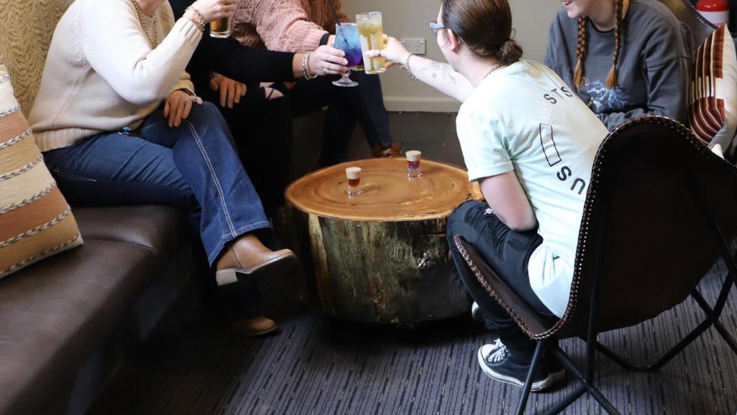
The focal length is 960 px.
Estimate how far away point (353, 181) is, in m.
2.633
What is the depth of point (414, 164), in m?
2.752
